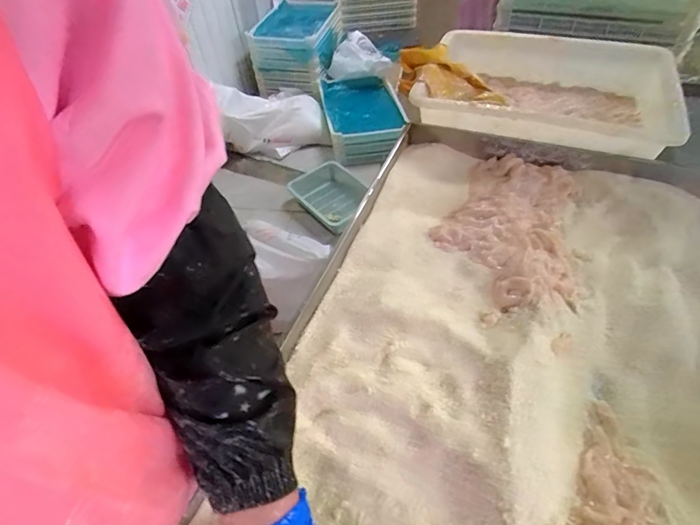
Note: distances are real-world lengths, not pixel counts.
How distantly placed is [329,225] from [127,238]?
1.527m

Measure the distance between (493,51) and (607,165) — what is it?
44.8cm

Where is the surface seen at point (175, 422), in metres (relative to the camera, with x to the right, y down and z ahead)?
(-0.139, 0.127, 0.337)

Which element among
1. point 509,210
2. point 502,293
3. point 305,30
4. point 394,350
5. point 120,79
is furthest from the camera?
point 305,30

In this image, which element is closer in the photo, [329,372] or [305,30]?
[329,372]

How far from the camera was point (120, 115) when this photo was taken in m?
0.183

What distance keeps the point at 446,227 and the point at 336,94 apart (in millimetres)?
1825

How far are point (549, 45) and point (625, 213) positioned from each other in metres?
0.487

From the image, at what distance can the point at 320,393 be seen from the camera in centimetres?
50.8

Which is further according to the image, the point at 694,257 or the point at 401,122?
the point at 401,122

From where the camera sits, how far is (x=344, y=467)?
1.533ft

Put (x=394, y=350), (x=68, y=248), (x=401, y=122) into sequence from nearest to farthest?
1. (x=68, y=248)
2. (x=394, y=350)
3. (x=401, y=122)

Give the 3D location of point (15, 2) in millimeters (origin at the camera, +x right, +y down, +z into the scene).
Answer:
(-120, -93, 154)

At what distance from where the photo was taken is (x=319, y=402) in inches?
19.86

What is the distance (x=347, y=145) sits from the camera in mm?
2084

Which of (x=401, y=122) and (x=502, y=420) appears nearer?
(x=502, y=420)

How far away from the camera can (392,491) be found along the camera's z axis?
1.491ft

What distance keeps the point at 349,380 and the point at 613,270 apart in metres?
0.464

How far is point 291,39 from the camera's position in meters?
2.384

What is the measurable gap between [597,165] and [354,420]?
2.110 feet

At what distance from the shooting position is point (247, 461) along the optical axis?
33.0 cm

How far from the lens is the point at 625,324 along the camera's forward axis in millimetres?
584

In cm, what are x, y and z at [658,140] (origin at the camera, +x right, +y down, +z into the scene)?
(52.1, -20.5, 68.8)
